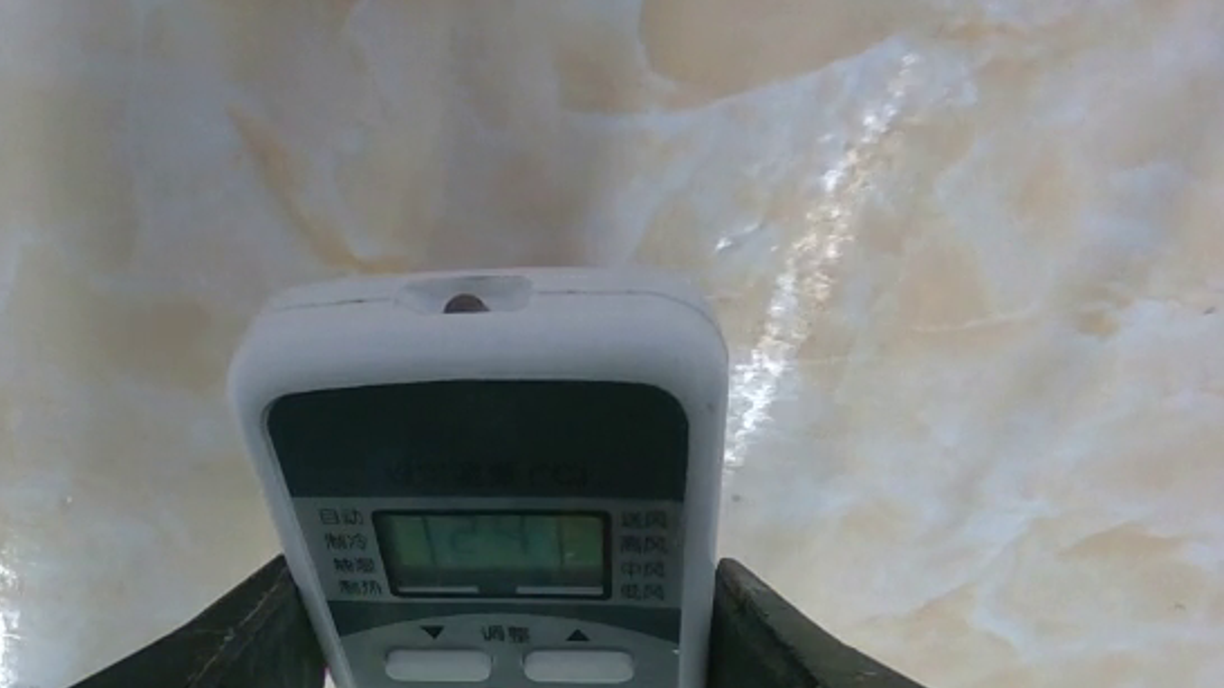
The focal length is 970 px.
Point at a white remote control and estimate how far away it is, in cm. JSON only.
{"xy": [483, 411], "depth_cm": 10.0}
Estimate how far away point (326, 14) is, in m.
0.126
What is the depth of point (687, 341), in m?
0.095
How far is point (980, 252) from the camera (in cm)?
14.6
